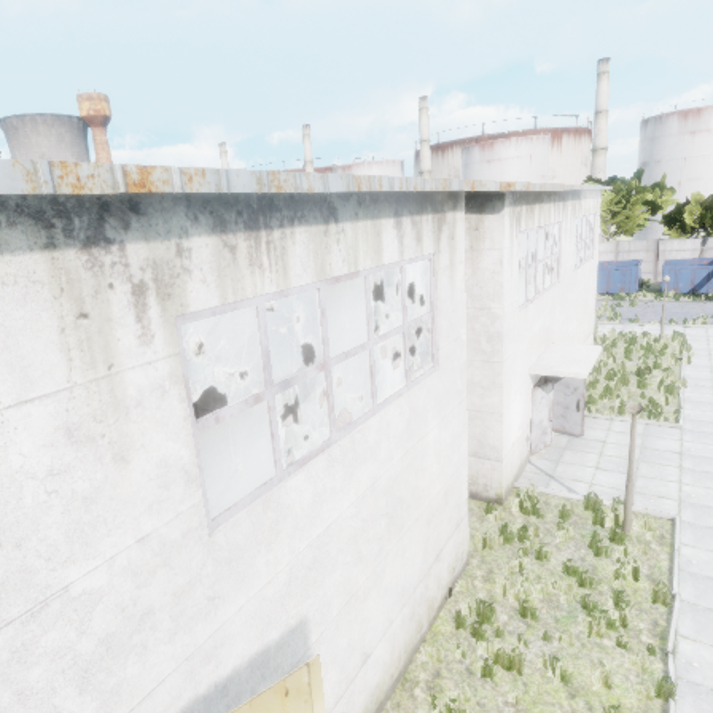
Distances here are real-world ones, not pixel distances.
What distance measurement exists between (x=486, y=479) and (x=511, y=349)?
3.53m

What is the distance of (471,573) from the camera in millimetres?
11333

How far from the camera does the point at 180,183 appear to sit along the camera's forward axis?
3.57m

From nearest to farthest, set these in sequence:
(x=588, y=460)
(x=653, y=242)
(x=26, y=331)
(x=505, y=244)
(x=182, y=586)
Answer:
(x=26, y=331) < (x=182, y=586) < (x=505, y=244) < (x=588, y=460) < (x=653, y=242)

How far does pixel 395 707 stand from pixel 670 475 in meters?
10.8

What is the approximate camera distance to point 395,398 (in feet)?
26.1

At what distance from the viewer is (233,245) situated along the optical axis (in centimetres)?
462

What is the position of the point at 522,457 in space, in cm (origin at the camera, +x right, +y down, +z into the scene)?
(483, 296, 1544)

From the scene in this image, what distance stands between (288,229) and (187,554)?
10.8 ft

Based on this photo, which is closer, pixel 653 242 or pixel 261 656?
pixel 261 656

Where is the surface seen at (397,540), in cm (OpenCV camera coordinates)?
(62, 294, 825)

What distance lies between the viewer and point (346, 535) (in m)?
6.83

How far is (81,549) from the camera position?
3546 millimetres

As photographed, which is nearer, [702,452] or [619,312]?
[702,452]

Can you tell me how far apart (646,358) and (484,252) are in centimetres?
1715

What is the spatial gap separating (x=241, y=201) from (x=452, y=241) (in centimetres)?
546

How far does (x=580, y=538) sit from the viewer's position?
12.4 meters

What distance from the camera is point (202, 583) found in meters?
4.61

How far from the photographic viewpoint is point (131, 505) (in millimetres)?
3881

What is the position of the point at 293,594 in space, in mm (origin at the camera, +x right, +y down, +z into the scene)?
(-748, 2761, 5887)

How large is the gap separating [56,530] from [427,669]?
777cm

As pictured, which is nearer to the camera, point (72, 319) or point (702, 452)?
point (72, 319)

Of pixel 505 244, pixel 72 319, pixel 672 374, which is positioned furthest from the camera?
pixel 672 374
